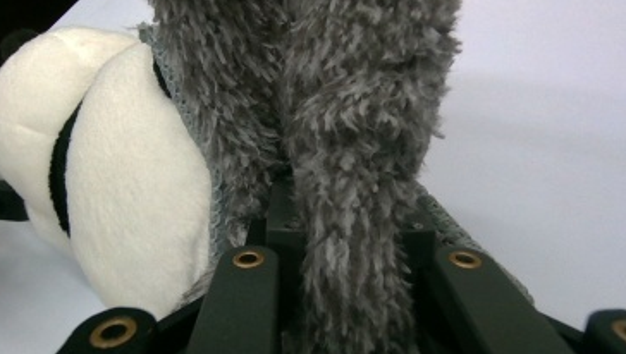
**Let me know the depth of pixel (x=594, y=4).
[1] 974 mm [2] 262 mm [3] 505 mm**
2

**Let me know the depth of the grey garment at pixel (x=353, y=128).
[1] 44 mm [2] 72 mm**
2

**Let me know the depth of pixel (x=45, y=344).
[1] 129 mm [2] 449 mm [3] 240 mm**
3

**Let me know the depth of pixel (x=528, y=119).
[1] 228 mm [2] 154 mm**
1

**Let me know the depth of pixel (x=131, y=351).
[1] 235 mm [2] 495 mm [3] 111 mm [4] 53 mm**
4

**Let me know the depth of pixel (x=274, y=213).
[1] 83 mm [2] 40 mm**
1

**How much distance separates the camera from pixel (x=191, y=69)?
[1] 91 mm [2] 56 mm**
1

